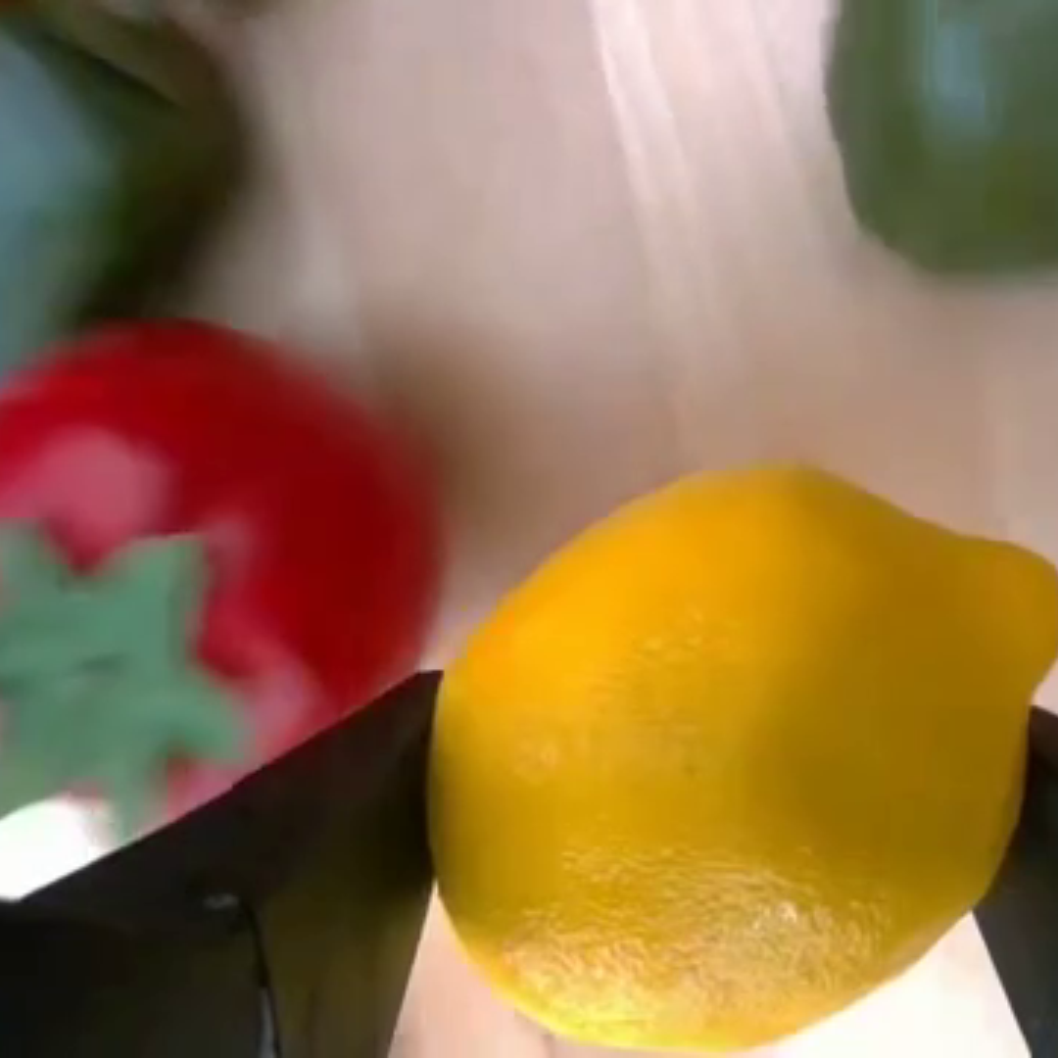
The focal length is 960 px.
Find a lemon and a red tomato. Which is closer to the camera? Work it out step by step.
Lemon: pixel (730, 739), depth: about 7.6 cm
Red tomato: pixel (174, 436), depth: about 11.6 cm
Compare the depths: 7.6 < 11.6
Closer to the camera: lemon
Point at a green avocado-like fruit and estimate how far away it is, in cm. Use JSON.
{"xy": [1041, 119], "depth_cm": 9.6}
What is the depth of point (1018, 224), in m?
0.101
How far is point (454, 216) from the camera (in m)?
0.155
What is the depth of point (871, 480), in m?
0.151
